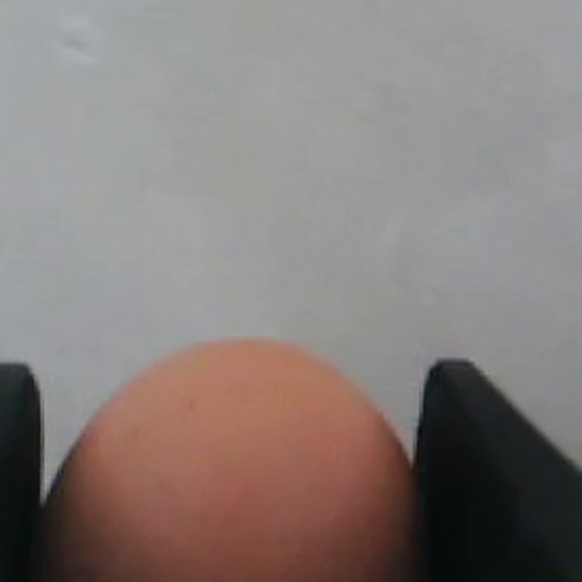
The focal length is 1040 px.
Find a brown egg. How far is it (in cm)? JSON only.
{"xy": [229, 553], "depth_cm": 8.8}
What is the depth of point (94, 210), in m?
0.175
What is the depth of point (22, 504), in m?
0.106
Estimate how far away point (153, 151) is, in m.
0.168
